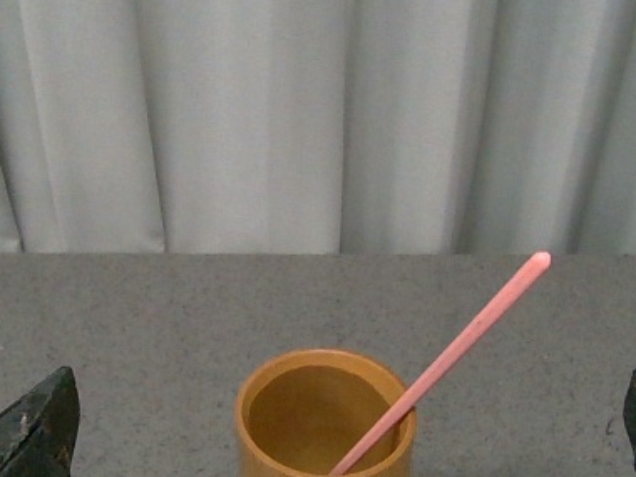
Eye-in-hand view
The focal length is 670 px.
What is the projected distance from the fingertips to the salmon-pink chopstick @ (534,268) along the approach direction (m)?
0.102
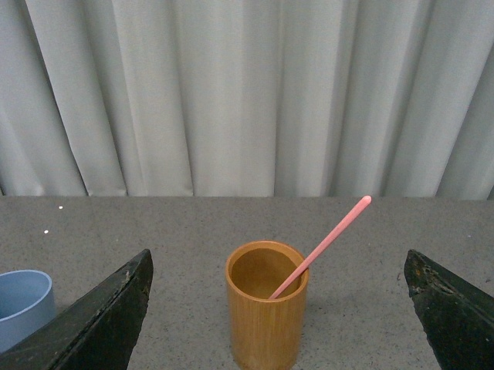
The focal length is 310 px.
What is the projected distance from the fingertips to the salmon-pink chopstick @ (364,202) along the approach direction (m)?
0.094
